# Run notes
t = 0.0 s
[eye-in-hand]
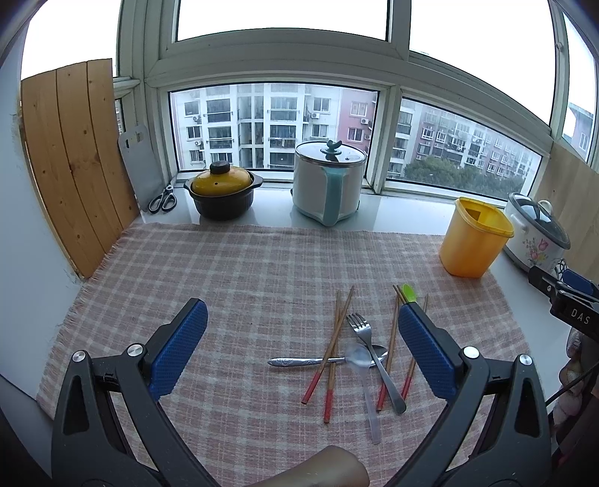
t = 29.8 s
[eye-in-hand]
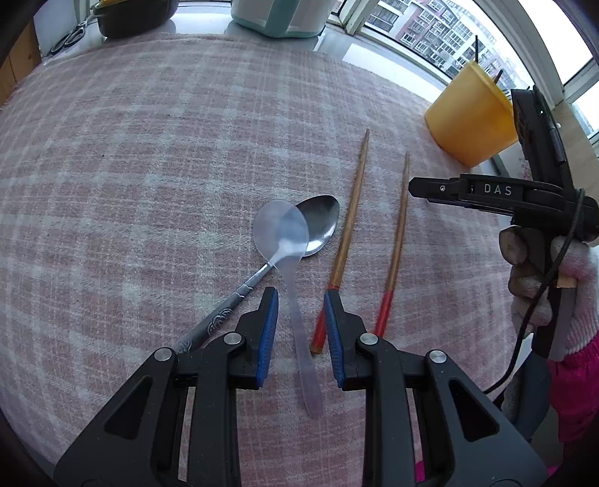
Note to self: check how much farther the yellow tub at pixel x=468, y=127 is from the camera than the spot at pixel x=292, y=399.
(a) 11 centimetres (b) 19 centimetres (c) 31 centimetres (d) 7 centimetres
a

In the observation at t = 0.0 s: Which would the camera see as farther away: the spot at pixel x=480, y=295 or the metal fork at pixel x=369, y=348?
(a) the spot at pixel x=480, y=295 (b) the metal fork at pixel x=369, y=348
a

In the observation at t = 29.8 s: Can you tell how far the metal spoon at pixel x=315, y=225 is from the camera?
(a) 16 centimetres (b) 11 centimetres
a

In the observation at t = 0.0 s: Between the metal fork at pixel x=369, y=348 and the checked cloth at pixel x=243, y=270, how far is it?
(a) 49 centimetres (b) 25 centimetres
b

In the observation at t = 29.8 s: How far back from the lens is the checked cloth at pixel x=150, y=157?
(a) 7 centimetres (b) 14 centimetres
b

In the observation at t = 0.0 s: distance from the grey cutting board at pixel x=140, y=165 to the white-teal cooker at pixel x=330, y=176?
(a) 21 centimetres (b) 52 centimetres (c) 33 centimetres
b

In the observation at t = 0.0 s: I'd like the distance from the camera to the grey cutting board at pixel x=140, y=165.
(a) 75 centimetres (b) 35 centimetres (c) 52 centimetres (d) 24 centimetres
c

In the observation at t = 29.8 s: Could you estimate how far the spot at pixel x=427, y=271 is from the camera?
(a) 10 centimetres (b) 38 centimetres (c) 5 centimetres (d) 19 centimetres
d

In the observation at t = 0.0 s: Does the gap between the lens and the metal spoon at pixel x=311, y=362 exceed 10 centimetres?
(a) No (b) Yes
b

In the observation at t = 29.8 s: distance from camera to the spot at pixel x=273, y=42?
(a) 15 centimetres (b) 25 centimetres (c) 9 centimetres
b

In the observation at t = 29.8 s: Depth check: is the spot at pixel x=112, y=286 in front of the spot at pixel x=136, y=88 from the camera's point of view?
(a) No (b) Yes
b

